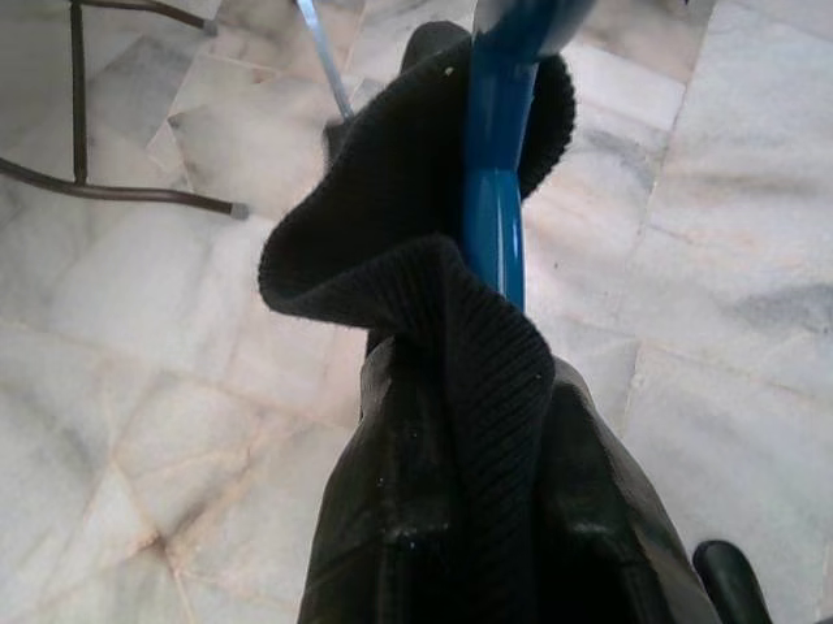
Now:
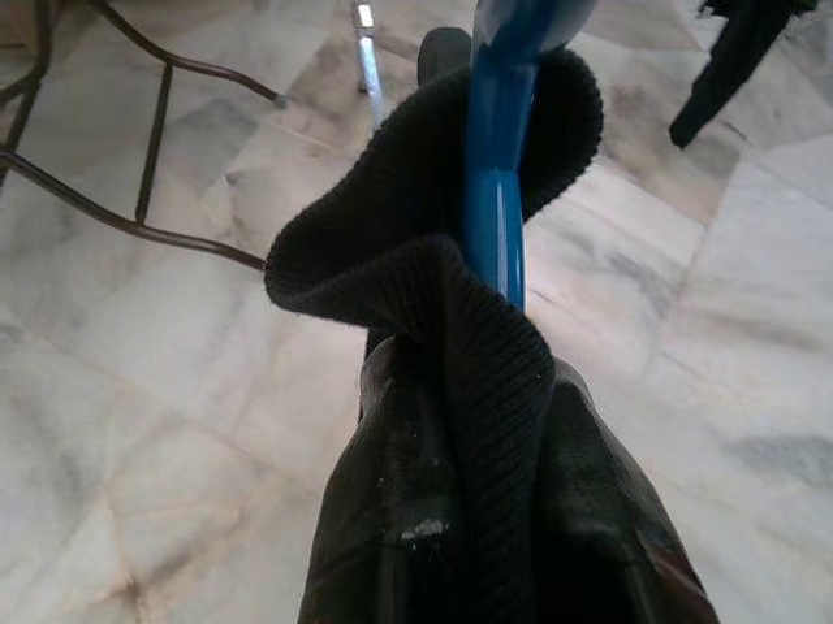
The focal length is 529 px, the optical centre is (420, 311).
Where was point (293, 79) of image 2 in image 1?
[220, 1]
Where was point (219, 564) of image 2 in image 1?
[237, 506]
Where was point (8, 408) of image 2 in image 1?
[0, 395]
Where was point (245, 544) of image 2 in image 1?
[258, 483]
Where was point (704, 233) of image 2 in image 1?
[685, 90]
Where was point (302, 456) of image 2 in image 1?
[299, 391]
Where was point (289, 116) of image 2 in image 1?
[222, 42]
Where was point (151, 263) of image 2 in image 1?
[109, 224]
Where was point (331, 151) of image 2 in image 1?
[275, 74]
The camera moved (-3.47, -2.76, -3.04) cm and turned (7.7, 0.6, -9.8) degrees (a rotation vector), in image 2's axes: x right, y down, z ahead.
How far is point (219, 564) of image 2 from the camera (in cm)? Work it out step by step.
Same point in image 1: (237, 506)
Lens distortion: small
With the camera's turn undone = (237, 506) rotated by (-7.7, -0.6, 9.8) degrees = (181, 554)
Disparity in x = 181 − 219 = -38 px
Pixels from centre = 181 − 420 = -239 px
Depth = (focal length × move right − pixels from centre × move ahead) ÷ disparity = (529 × (-3.47) − (-239) × (-3.04)) ÷ (-38) = (-1835.63 − 726.56) ÷ (-38) = -2562.19 ÷ (-38) = 67.4 cm
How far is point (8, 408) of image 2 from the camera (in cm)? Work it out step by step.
Same point in image 1: (0, 395)
Lens distortion: small
With the camera's turn undone = (0, 395) rotated by (-7.7, -0.6, 9.8) degrees = (-33, 394)
Disparity in x = -33 − 8 = -41 px
Pixels from centre = -33 − 420 = -453 px
Depth = (focal length × move right − pixels from centre × move ahead) ÷ disparity = (529 × (-3.47) − (-453) × (-3.04)) ÷ (-41) = (-1835.63 − 1377.12) ÷ (-41) = -3212.75 ÷ (-41) = 78.4 cm
